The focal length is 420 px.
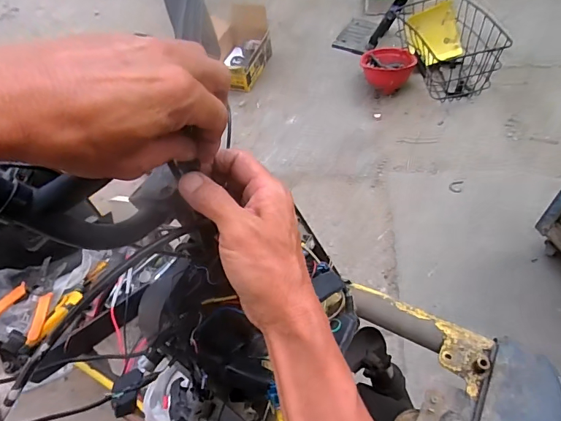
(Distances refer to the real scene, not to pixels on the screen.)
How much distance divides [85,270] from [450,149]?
1.206 m

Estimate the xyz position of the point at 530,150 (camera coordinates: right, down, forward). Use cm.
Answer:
(82.3, -19.8, 138.7)

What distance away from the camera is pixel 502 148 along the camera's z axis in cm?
142.9

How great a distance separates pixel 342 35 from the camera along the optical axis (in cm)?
184.5

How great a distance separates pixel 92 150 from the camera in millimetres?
216

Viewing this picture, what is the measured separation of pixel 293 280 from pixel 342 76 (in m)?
1.575

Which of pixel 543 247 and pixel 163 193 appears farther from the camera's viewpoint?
pixel 543 247

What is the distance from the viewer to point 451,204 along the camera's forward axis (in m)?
1.349

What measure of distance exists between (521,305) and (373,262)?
16.34 inches

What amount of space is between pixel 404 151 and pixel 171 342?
126.3 cm

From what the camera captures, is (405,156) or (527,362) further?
(405,156)

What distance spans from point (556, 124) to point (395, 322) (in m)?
1.185

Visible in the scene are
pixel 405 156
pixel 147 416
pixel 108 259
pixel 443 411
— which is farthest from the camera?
pixel 405 156

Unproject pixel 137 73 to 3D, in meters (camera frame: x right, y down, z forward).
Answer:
(-0.074, -0.071, 0.219)

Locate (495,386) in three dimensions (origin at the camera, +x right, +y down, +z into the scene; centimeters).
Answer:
(24.8, 20.3, 48.7)

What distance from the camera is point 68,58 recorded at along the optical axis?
0.685 feet

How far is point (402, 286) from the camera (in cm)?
117.6

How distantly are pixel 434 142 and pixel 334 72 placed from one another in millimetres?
526

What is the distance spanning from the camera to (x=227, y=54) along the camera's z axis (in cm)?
184.8

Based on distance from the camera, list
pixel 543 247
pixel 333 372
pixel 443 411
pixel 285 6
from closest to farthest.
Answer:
pixel 333 372
pixel 443 411
pixel 543 247
pixel 285 6

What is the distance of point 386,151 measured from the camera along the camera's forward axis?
1.500m

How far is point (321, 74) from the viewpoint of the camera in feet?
5.699

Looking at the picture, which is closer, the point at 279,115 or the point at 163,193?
the point at 163,193
